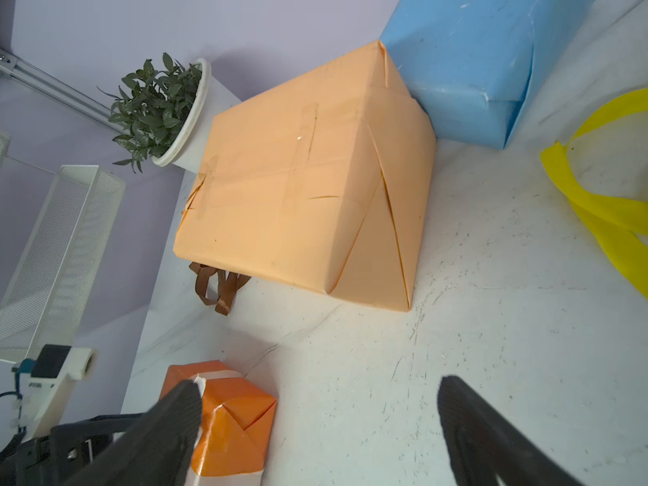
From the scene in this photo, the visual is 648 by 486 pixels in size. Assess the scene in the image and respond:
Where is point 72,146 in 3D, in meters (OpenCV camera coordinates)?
(-0.556, -0.199, 0.578)

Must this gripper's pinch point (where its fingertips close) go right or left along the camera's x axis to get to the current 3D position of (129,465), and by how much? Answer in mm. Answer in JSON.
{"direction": "left", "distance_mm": 42}

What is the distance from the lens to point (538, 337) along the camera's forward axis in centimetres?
19.7

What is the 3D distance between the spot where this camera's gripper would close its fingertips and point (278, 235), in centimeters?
11.7

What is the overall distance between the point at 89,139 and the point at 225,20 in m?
0.446

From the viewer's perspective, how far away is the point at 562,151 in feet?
0.650

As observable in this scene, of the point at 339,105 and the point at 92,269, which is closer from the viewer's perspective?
the point at 339,105

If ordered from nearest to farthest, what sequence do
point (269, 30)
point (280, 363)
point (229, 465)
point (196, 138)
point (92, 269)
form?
1. point (229, 465)
2. point (280, 363)
3. point (196, 138)
4. point (269, 30)
5. point (92, 269)

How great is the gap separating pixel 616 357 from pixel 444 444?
0.123 m

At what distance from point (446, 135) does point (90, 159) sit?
73.8 cm

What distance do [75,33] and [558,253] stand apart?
0.728m

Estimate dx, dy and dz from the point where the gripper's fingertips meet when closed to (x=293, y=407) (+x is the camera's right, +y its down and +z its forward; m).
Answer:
(-0.032, 0.121, 0.208)

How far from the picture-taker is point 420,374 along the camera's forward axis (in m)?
0.236

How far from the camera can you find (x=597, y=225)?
0.626 ft

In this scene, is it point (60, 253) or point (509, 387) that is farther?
point (60, 253)

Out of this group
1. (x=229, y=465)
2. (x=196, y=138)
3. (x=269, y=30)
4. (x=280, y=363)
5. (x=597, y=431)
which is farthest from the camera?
(x=269, y=30)

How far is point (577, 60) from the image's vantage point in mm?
227

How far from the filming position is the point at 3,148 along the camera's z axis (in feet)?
1.370

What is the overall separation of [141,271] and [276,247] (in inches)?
24.55

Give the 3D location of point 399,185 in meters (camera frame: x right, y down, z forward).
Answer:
(0.058, -0.042, 0.211)

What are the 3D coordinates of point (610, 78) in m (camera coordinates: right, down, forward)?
(0.216, -0.116, 0.210)

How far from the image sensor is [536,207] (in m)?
0.217

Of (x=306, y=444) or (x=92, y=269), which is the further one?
(x=92, y=269)

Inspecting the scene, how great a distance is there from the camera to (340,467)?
0.838ft

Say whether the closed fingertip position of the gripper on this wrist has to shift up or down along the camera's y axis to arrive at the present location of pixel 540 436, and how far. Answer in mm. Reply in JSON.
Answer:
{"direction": "down", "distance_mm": 68}

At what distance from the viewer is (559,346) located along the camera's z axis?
0.189m

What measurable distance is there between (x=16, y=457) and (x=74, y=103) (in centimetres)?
63.9
